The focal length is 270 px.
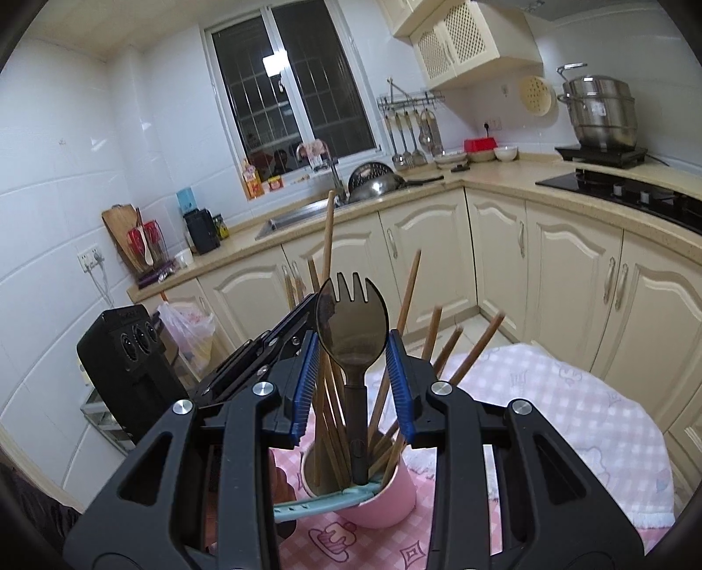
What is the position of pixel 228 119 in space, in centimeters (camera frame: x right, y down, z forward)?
(-77.3, -93.7, 136.9)

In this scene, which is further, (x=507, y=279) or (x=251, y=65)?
(x=251, y=65)

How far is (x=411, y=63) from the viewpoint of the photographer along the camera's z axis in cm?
135.9

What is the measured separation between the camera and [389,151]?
5.226ft

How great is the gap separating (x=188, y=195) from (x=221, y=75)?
0.834 metres

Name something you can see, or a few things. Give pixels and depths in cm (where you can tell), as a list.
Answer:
- pink cup [390,495]: 14.5 cm
- steel steamer pot [596,114]
- black hob [622,189]
- teal utensil [307,504]
- pink checked tablecloth [549,395]: 24.1 cm
- sink counter [285,215]

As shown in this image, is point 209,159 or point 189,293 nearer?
point 189,293

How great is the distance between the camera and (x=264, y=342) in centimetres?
16.7

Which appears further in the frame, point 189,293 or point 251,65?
point 251,65

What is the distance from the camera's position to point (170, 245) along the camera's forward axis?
51.93 inches

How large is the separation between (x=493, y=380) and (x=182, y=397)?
343 mm

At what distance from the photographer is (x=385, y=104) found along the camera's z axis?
1.448 metres

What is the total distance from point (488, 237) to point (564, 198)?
1.661 ft

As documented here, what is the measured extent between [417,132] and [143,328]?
1764mm

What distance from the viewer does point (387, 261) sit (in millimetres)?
1202

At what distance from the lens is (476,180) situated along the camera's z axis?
1023mm

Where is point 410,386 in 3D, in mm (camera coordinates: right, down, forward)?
(19, 38, 83)

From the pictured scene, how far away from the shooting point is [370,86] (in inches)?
55.16
